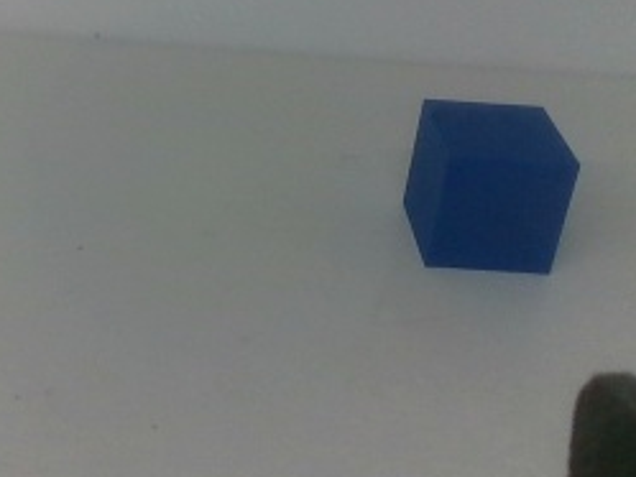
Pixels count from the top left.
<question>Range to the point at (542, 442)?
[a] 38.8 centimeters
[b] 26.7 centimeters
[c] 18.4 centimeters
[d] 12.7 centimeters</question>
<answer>[a] 38.8 centimeters</answer>
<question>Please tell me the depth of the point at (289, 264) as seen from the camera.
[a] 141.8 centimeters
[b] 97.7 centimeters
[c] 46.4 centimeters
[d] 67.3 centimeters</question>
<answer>[c] 46.4 centimeters</answer>
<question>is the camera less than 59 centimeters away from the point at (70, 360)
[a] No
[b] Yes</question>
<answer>[b] Yes</answer>
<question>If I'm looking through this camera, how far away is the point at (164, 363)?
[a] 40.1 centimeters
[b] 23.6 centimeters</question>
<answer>[a] 40.1 centimeters</answer>
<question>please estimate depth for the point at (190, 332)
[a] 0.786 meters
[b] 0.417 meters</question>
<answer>[b] 0.417 meters</answer>
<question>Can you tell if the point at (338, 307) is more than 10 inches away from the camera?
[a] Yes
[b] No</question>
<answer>[a] Yes</answer>
